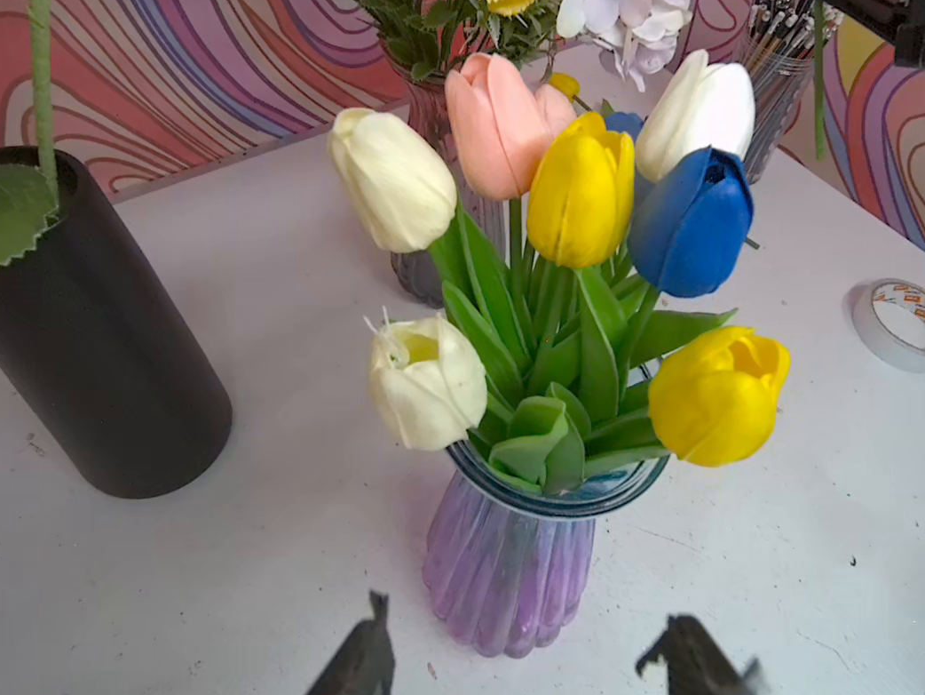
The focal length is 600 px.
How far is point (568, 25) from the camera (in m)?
0.311
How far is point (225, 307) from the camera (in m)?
0.506
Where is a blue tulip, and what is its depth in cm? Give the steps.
Position in the image: (689, 231)
Endpoints: (642, 201), (744, 242)
Span in the image = √((744 − 642)² + (242 − 201)²) = 110 px
Physical span ≈ 3.1 cm
Distance = focal length × physical span / span in the image = 600 × 3.1 / 110 = 16.9 cm
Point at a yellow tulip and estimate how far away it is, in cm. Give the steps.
Position in the image: (718, 383)
Endpoints: (697, 463), (733, 327)
Span in the image = √((733 − 697)² + (463 − 327)²) = 141 px
Physical span ≈ 3.9 cm
Distance = focal length × physical span / span in the image = 600 × 3.9 / 141 = 16.6 cm
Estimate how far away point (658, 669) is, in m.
0.382
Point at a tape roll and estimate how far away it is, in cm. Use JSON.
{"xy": [907, 328], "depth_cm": 57.7}
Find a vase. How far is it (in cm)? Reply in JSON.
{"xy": [73, 316], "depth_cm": 29.0}
